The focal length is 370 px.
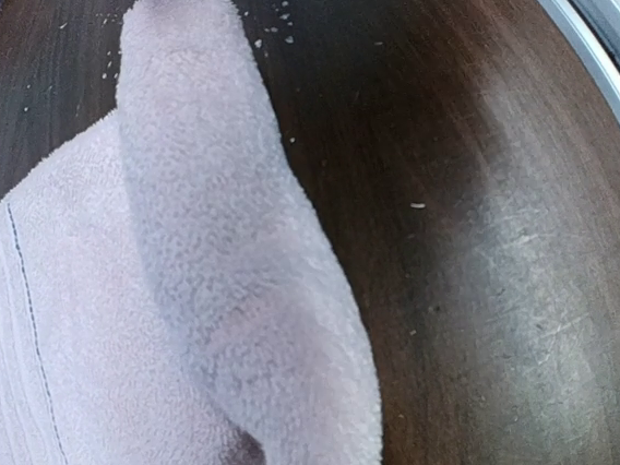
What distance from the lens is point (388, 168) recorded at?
11.3 cm

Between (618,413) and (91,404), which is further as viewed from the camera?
(91,404)

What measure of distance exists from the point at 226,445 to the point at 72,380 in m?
0.071

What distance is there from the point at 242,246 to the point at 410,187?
0.058 m

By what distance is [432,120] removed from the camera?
11.3 centimetres

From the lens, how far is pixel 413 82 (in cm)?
11.7

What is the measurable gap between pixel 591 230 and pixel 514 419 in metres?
0.063

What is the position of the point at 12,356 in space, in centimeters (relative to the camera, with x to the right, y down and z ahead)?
(-13.7, 5.4, 12.4)

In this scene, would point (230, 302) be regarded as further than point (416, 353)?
No

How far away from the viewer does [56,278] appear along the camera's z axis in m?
0.124

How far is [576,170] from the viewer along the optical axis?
9.7 cm

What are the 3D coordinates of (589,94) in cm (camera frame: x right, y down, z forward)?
(10.0, -5.2, 10.0)

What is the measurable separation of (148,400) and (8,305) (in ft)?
0.308

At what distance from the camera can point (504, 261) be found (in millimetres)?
98

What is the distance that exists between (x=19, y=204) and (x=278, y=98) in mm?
128

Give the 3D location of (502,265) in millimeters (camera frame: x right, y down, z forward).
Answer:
(57, 9, 98)

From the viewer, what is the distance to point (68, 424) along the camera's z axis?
0.110m

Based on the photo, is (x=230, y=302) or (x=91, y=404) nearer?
(x=230, y=302)

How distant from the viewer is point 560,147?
10.0cm

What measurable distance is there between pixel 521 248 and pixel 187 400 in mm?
111

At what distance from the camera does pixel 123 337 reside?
110 millimetres
